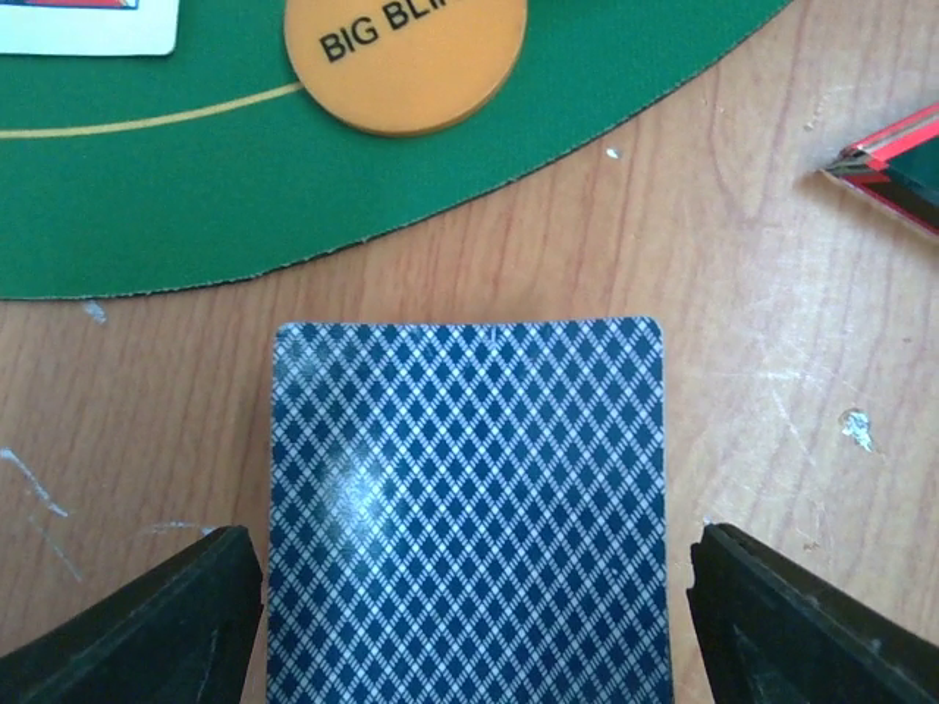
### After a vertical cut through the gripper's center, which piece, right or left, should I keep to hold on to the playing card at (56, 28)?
left

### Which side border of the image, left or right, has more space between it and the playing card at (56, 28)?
right

